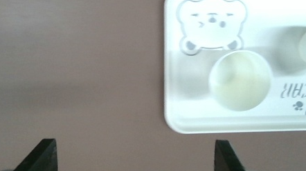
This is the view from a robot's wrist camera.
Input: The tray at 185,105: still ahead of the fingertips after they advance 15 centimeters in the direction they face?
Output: Yes
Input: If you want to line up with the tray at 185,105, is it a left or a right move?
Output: Right
